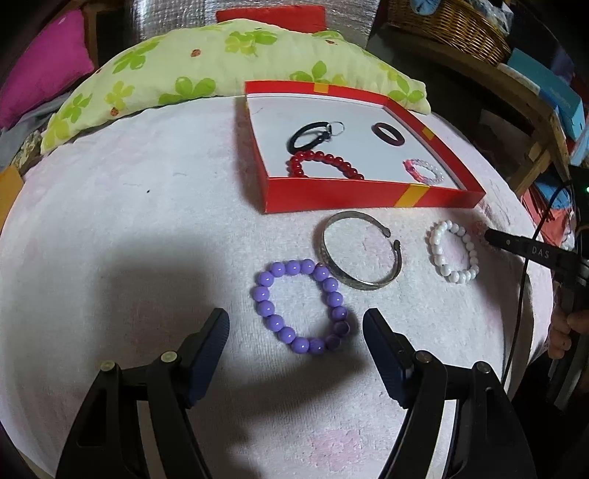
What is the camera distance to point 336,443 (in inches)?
3.63

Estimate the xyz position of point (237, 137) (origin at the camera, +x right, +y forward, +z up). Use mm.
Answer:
(-64, 225, 130)

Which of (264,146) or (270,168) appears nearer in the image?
(270,168)

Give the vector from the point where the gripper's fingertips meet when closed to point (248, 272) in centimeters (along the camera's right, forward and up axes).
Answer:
(-2.8, 0.9, 2.3)

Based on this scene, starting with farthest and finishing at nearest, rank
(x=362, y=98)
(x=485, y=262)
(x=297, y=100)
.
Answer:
1. (x=362, y=98)
2. (x=297, y=100)
3. (x=485, y=262)

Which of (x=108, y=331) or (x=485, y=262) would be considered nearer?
(x=108, y=331)

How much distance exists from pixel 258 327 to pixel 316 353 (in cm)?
3.6

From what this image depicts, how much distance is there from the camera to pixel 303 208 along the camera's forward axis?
0.165 metres

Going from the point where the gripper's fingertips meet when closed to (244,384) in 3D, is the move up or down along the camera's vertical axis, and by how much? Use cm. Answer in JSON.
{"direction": "down", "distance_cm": 3.6}

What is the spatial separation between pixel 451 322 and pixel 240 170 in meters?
0.218

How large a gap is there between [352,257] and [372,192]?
54mm

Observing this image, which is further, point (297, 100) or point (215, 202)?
point (297, 100)

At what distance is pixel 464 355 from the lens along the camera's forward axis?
12.2 cm

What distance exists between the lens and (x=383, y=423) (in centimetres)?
9.9

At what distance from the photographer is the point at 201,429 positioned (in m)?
0.086

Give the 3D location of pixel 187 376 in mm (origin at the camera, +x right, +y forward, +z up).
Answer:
(-38, 65, -44)

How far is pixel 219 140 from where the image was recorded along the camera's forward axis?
219mm

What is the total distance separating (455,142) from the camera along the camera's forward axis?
367mm

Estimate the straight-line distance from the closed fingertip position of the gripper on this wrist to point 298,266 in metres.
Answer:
0.029

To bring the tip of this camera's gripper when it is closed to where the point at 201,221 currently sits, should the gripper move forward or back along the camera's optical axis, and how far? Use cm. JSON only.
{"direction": "forward", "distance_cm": 2.6}

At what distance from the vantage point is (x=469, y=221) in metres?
0.202

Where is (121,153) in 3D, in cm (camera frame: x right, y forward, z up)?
(-21.4, 19.8, 12.3)

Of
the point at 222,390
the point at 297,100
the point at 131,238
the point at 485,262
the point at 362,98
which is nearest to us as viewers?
the point at 222,390

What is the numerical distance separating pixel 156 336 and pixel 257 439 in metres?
0.082

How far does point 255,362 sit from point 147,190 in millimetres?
172

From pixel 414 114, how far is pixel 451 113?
1.672ft

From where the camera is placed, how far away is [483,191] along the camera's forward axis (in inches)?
7.89
